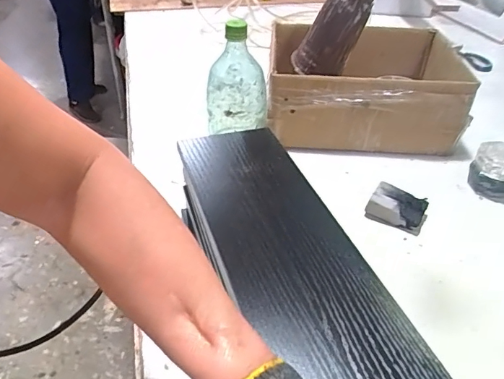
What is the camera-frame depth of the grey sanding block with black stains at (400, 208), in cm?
58.5
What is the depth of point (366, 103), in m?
0.722
